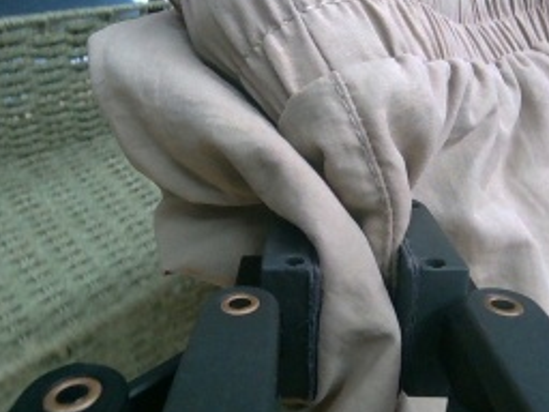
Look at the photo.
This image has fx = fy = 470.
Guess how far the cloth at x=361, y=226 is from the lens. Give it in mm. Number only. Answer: 88
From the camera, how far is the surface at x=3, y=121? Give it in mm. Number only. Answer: 371
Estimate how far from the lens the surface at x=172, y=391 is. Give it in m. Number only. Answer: 0.056
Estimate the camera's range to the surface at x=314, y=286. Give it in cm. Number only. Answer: 7.9
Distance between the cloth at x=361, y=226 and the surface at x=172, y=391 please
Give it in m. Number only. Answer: 0.047
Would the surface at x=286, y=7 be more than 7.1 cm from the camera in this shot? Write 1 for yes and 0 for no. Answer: 1
